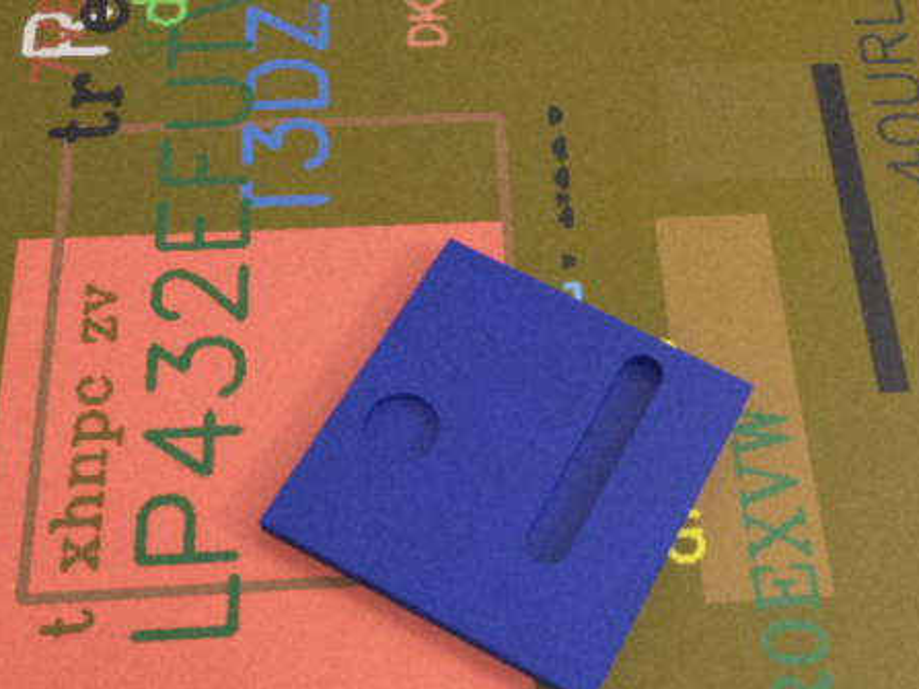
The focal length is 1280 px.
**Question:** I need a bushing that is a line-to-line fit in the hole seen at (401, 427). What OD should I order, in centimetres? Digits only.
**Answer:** 2.2

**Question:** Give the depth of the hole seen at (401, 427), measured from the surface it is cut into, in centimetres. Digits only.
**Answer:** 0.4

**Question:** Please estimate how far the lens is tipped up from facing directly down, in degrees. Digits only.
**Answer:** 27

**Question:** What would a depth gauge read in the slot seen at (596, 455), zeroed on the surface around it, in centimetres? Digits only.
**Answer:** 0.6

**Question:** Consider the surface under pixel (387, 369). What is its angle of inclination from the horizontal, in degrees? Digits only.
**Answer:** 0

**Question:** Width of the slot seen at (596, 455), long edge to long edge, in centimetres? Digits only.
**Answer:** 1.3

